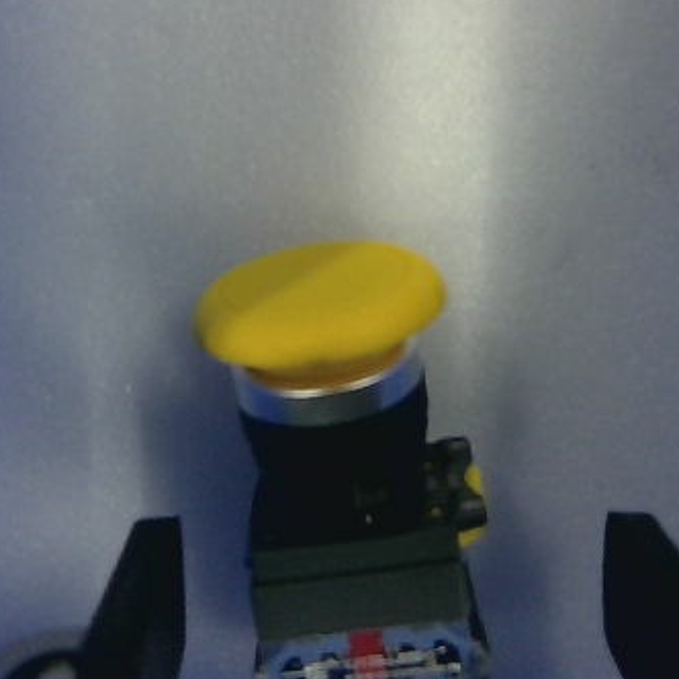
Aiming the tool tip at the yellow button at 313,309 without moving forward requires 1 centimetre left and 5 centimetres up.
